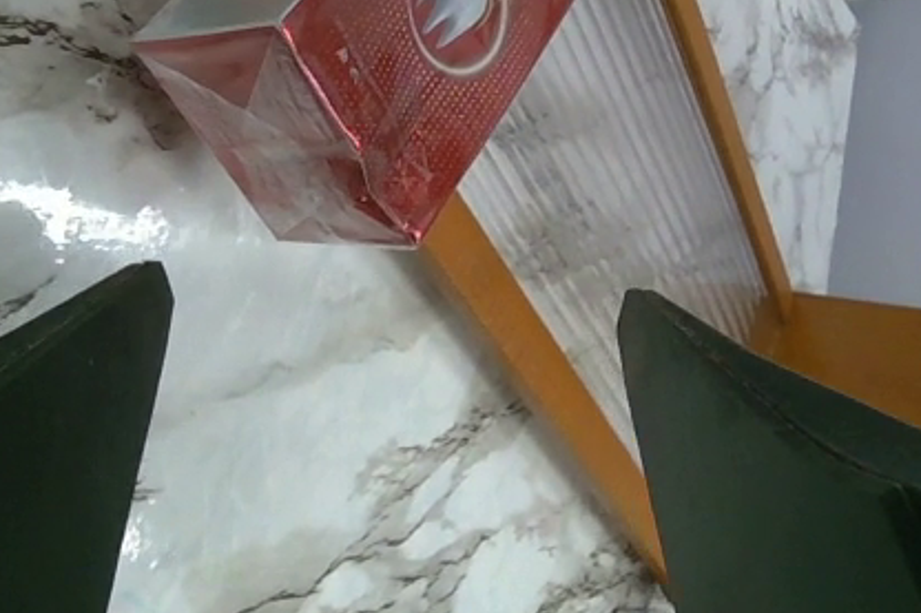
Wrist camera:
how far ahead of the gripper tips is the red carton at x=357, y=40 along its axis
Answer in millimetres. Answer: 39 millimetres.
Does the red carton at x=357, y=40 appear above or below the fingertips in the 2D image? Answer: Above.
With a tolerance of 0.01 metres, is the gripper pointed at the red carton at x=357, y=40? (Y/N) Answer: N.
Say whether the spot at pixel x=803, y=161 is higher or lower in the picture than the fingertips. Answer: Higher.
